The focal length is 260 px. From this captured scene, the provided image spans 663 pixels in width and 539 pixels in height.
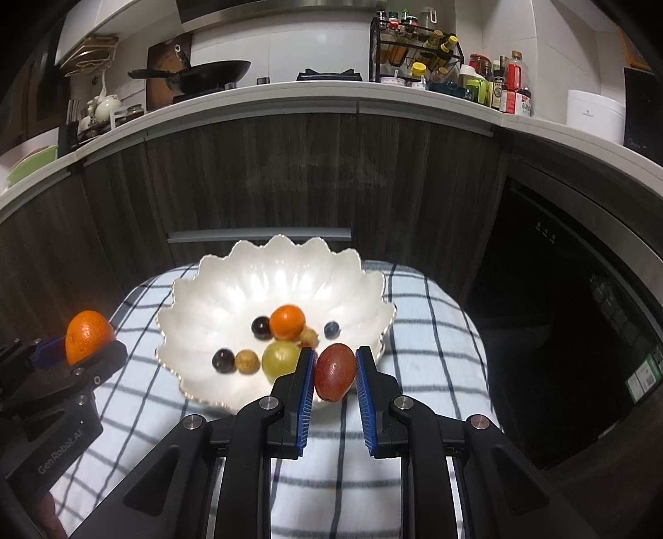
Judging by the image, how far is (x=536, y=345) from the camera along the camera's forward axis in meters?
0.430

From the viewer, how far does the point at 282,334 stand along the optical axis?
0.290 metres

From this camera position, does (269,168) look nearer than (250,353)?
No

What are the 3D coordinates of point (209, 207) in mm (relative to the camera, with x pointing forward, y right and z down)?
(625, -349, -217)

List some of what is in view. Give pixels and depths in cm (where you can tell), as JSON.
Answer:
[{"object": "blueberry", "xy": [331, 329], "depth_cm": 30.8}, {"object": "yellow-green grape", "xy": [279, 358], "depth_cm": 24.2}, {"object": "dark appliance", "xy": [559, 311]}, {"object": "small reddish-brown oval fruit", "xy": [335, 372], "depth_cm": 11.1}]

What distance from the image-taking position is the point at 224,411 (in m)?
0.232

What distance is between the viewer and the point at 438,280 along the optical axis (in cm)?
77.2

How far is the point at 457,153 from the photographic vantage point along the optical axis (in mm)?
522

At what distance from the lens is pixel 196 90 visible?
570 mm

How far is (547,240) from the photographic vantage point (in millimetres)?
387

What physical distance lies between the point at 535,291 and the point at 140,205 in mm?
1101

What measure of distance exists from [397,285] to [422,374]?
0.165 m

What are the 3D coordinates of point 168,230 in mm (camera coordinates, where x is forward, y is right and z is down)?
(662, -519, -172)

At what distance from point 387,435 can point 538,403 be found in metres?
0.586

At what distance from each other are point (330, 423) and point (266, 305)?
0.642ft

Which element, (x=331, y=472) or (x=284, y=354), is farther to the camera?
(x=284, y=354)

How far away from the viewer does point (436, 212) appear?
62.8cm
